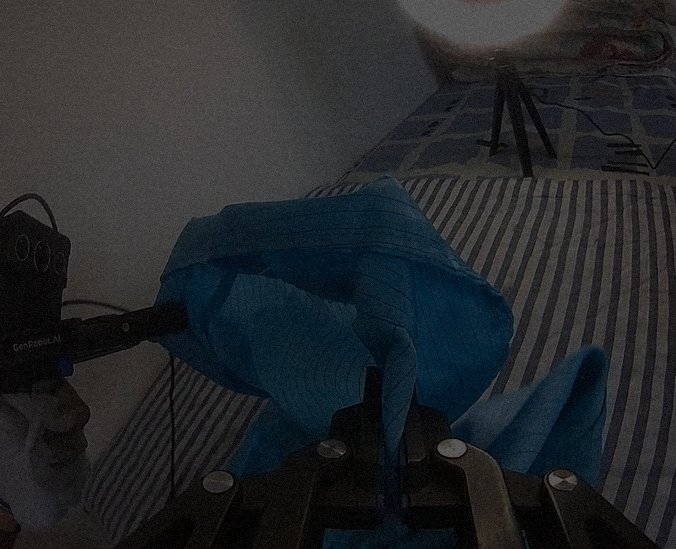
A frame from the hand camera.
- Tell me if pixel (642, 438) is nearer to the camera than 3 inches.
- no
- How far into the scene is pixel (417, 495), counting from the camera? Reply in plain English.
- From the look of it, pixel (417, 495) is 2.6 inches from the camera.
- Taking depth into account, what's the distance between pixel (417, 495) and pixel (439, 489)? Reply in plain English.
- The 3D distance between pixel (417, 495) and pixel (439, 489) comes to 0.2 inches.
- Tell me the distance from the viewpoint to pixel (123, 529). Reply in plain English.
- Looking through the camera, pixel (123, 529) is about 11.6 inches away.
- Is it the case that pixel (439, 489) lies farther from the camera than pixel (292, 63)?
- no
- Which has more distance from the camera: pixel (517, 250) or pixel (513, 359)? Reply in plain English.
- Of pixel (513, 359) and pixel (517, 250), the camera is farther from pixel (517, 250).
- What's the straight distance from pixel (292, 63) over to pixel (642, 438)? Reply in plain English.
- A straight line from pixel (292, 63) to pixel (642, 438) would be 27.0 inches long.
